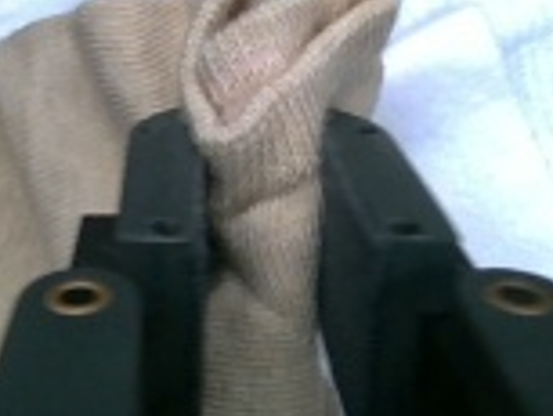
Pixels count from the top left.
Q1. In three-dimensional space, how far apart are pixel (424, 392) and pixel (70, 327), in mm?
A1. It comes to 36 mm.

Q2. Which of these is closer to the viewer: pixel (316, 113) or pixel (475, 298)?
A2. Pixel (475, 298) is closer.

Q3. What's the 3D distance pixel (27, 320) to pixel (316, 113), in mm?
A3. Approximately 45 mm.

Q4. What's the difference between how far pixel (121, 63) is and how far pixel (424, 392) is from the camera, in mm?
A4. Around 23 mm, I think.

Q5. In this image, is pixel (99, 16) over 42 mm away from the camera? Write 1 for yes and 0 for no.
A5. 1

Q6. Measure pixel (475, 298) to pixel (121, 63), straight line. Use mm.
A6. Roughly 56 mm.

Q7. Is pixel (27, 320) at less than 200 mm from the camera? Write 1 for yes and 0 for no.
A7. 1

